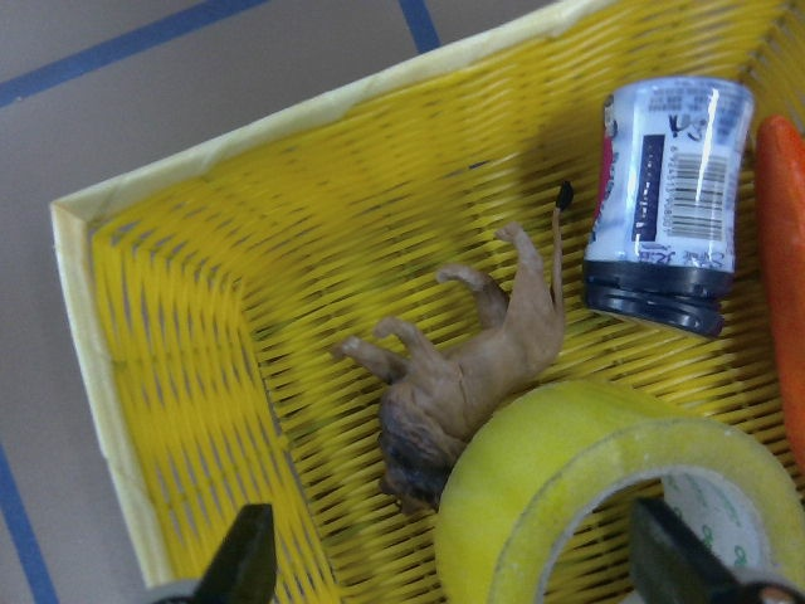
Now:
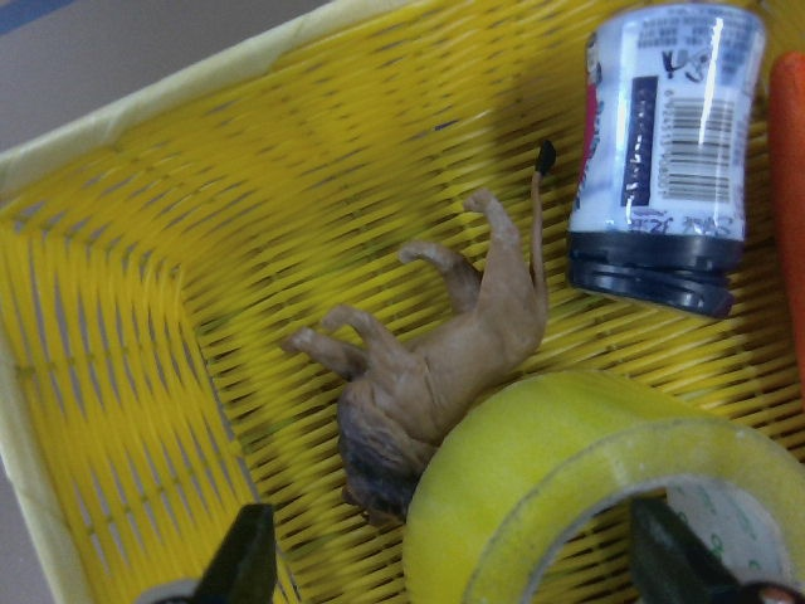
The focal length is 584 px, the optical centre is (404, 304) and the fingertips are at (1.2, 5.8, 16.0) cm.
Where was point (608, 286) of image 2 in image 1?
[618, 307]
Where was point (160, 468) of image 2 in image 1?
[222, 457]
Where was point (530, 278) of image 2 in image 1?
[550, 299]
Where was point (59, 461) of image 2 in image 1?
[145, 444]
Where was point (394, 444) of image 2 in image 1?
[431, 439]
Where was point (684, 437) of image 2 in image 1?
[682, 433]
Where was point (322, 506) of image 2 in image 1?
[358, 496]
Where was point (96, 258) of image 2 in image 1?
[174, 271]
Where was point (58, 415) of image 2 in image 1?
[144, 406]
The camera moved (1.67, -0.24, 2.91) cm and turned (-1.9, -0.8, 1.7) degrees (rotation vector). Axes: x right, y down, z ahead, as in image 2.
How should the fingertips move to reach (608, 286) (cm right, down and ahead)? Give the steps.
In image 1: (618, 307)
Lens distortion: small
With the camera's turn undone = (618, 307) rotated by (1.9, 0.8, -1.7) degrees = (627, 281)
Disparity in x = 627 − 608 = 19 px
Pixels from centre = 627 − 404 = 223 px
Depth = (focal length × move right − pixels from centre × move ahead) ÷ disparity = (584 × 1.67 − 223 × 2.91) ÷ 19 = (975.28 − 648.93) ÷ 19 = 326.35 ÷ 19 = 17.2 cm
Right of the camera = (x − centre x) × depth ÷ focal length = (608 − 404) × 17.2 ÷ 584 = 6.0 cm
Down from the camera = (y − centre y) × depth ÷ focal length = (286 − 304) × 17.2 ÷ 584 = -0.5 cm
From the fingertips = (right, down, depth) − fingertips = (6.0, -0.5, 17.2) − (1.2, 5.8, 16.0) = (4.8, -6.3, 1.2) cm
If I closed now, would that point be between the fingertips? no
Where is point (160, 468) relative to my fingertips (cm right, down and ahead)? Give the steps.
In image 1: (222, 457)
Lens distortion: small
With the camera's turn undone = (222, 457) rotated by (1.9, 0.8, -1.7) degrees = (237, 441)
Disparity in x = 237 − 160 = 77 px
Pixels from centre = 237 − 404 = -167 px
Depth = (focal length × move right − pixels from centre × move ahead) ÷ disparity = (584 × 1.67 − (-167) × 2.91) ÷ 77 = (975.28 − (-485.97)) ÷ 77 = 1461.25 ÷ 77 = 19.0 cm
Right of the camera = (x − centre x) × depth ÷ focal length = (160 − 404) × 19.0 ÷ 584 = -7.9 cm
Down from the camera = (y − centre y) × depth ÷ focal length = (468 − 304) × 19.0 ÷ 584 = 5.3 cm
From the fingertips = (right, down, depth) − fingertips = (-7.9, 5.3, 19.0) − (1.2, 5.8, 16.0) = (-9.1, -0.5, 3.0) cm
If I closed now, would that point be between the fingertips? no
